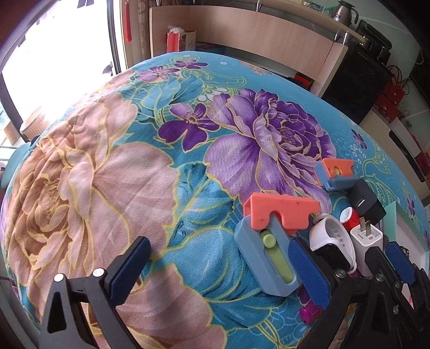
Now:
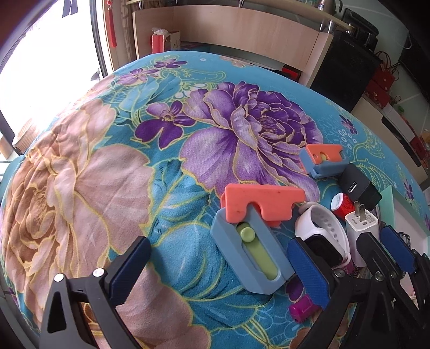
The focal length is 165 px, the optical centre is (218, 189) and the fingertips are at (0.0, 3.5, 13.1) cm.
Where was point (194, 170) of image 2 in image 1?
[219, 176]
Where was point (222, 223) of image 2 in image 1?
[247, 230]
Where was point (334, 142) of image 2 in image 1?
[346, 157]
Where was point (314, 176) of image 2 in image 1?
[327, 189]
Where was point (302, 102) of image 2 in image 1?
[317, 115]
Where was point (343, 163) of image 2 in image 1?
[354, 178]
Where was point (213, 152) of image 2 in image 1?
[237, 159]
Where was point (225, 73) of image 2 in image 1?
[245, 79]
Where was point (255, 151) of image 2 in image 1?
[275, 161]
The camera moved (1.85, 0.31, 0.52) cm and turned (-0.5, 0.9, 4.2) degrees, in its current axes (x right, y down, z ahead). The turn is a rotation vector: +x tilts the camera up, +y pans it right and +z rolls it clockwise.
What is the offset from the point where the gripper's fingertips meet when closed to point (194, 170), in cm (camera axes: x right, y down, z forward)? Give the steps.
Match in image 1: (219, 176)
Lens distortion: small
With the camera's turn undone = (219, 176) rotated by (0.5, -0.9, -4.2) degrees = (215, 175)
Shift in x = 215 − 194 = 21 px
Pixels from centre = 215 − 218 = -3 px
Depth = (focal length × move right − pixels from centre × move ahead) ÷ shift = (165 × 1.85 − (-3) × 0.52) ÷ 21 = (305.25 − (-1.56)) ÷ 21 = 306.81 ÷ 21 = 14.6 cm
Right of the camera = (x − centre x) × depth ÷ focal length = (194 − 218) × 14.6 ÷ 165 = -2.1 cm
Down from the camera = (y − centre y) × depth ÷ focal length = (170 − 189) × 14.6 ÷ 165 = -1.7 cm
Offset = (right, down, depth) − fingertips = (-2.1, -1.7, 14.6) − (0.0, 3.5, 13.1) = (-2.1, -5.2, 1.5) cm
Between the fingers? no
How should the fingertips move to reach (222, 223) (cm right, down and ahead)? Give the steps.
Match in image 1: (247, 230)
Lens distortion: small
With the camera's turn undone = (247, 230) rotated by (0.5, -0.9, -4.2) degrees = (247, 226)
Shift in x = 247 − 222 = 25 px
Pixels from centre = 247 − 218 = 29 px
Depth = (focal length × move right − pixels from centre × move ahead) ÷ shift = (165 × 1.85 − 29 × 0.52) ÷ 25 = (305.25 − 15.08) ÷ 25 = 290.17 ÷ 25 = 11.6 cm
Right of the camera = (x − centre x) × depth ÷ focal length = (222 − 218) × 11.6 ÷ 165 = 0.3 cm
Down from the camera = (y − centre y) × depth ÷ focal length = (223 − 189) × 11.6 ÷ 165 = 2.4 cm
Offset = (right, down, depth) − fingertips = (0.3, 2.4, 11.6) − (0.0, 3.5, 13.1) = (0.3, -1.1, -1.5) cm
Between the fingers? maybe
